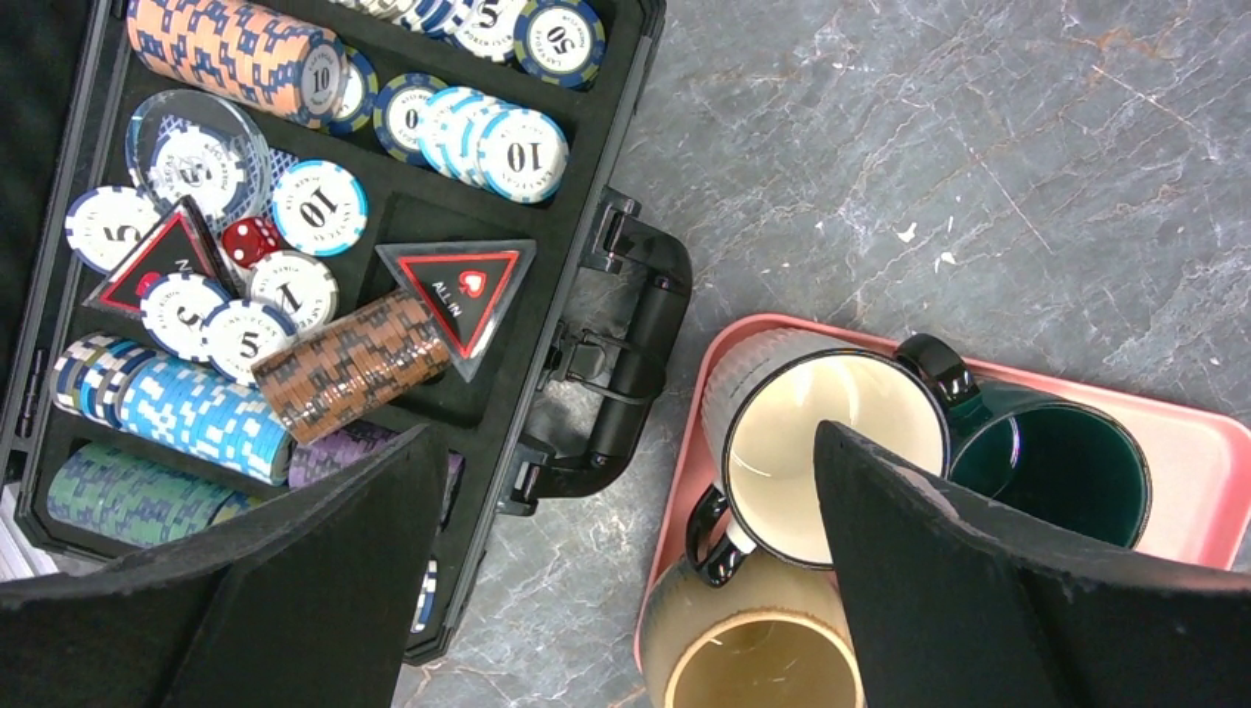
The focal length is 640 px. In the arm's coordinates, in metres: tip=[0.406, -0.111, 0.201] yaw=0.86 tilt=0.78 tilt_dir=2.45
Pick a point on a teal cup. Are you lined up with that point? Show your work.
Teal cup: pixel (1049, 456)
Spot straight below the gripper: (634, 358)
Gap right in the image ≈ 0.204 m
Gap up in the image ≈ -0.049 m
Image right, in the arm's axes = (cos(yaw), sin(yaw)) = (cos(0.86), sin(0.86)) = (0.652, 0.758)
Image up, in the arm's axes = (-sin(yaw), cos(yaw)) = (-0.758, 0.652)
Move = gap right × image right + gap up × image up = 0.204 × (0.652, 0.758) + (-0.049) × (-0.758, 0.652) = (0.170, 0.123) m
Goal = tip + move = (0.406, -0.111) + (0.170, 0.123) = (0.576, 0.012) m
Distance to move = √(0.170² + 0.123²) = 0.210 m
Lined up (within 0.02 m)? 0.210 ≥ 0.02, so no
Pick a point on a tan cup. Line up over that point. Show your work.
Tan cup: pixel (775, 655)
Spot straight below the gripper: (634, 358)
Gap right in the image ≈ 0.072 m
Gap up in the image ≈ -0.154 m
Image right, in the arm's axes = (cos(yaw), sin(yaw)) = (cos(0.86), sin(0.86)) = (0.652, 0.758)
Image up, in the arm's axes = (-sin(yaw), cos(yaw)) = (-0.758, 0.652)
Move = gap right × image right + gap up × image up = 0.072 × (0.652, 0.758) + (-0.154) × (-0.758, 0.652) = (0.164, -0.046) m
Goal = tip + move = (0.406, -0.111) + (0.164, -0.046) = (0.570, -0.157) m
Distance to move = √(0.164² + (-0.046)²) = 0.170 m
Already lined up (within 0.02 m)? 0.170 ≥ 0.02, so no
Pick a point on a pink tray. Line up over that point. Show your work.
Pink tray: pixel (1197, 443)
Spot straight below the gripper: (634, 358)
Gap right in the image ≈ 0.305 m
Gap up in the image ≈ -0.050 m
Image right, in the arm's axes = (cos(yaw), sin(yaw)) = (cos(0.86), sin(0.86)) = (0.652, 0.758)
Image up, in the arm's axes = (-sin(yaw), cos(yaw)) = (-0.758, 0.652)
Move = gap right × image right + gap up × image up = 0.305 × (0.652, 0.758) + (-0.050) × (-0.758, 0.652) = (0.237, 0.199) m
Goal = tip + move = (0.406, -0.111) + (0.237, 0.199) = (0.643, 0.088) m
Distance to move = √(0.237² + 0.199²) = 0.309 m
Already lined up (within 0.02 m)? 0.309 ≥ 0.02, so no
